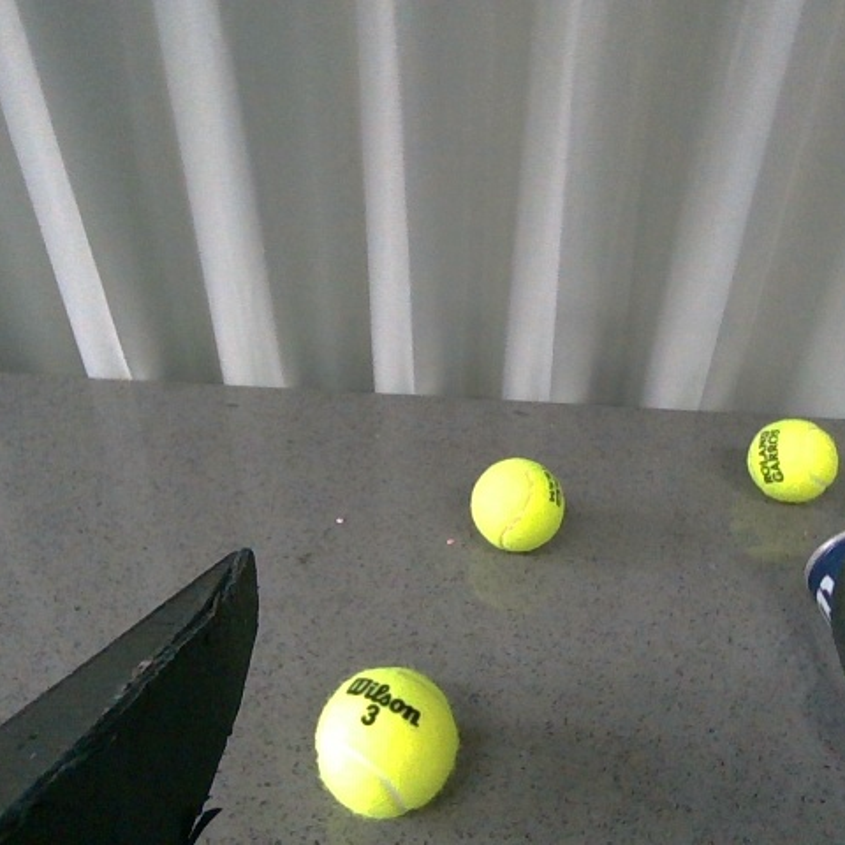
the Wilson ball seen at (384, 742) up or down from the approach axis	down
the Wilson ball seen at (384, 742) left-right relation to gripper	left
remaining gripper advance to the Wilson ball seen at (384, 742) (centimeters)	13
